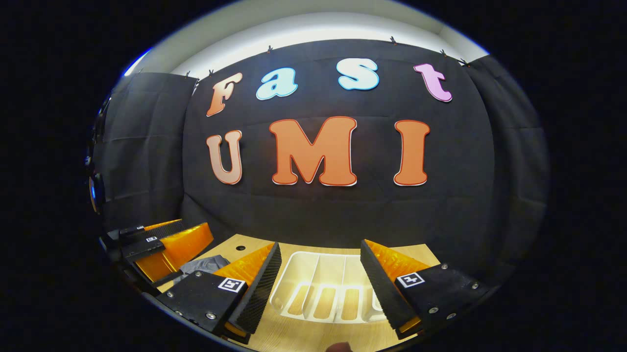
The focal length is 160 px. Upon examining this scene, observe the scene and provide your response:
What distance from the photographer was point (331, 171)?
56.2 centimetres

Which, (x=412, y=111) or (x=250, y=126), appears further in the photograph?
(x=250, y=126)

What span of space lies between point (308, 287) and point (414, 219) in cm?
49.8

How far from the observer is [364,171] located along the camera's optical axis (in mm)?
536

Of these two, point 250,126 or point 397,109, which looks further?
point 250,126

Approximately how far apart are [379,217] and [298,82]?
0.699 m

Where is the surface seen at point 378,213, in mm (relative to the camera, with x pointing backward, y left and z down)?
(-560, -246, 147)

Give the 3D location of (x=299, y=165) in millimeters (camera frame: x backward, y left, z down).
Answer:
(-586, 57, -64)

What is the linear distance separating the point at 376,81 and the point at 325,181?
1.615ft

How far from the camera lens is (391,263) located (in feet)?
0.312

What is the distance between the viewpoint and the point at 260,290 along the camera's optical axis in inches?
2.95

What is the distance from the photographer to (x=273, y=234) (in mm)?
725

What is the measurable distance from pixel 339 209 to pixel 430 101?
62.2 cm

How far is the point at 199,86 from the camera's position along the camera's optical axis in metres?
0.621

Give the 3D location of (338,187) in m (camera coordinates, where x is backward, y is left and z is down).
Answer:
(-0.574, -0.088, 0.032)

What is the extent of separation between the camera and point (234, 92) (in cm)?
62.1

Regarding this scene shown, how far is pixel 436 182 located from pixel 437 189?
0.118 ft

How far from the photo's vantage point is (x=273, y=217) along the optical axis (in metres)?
0.690

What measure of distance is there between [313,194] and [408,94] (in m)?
0.588

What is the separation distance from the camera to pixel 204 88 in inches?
25.25
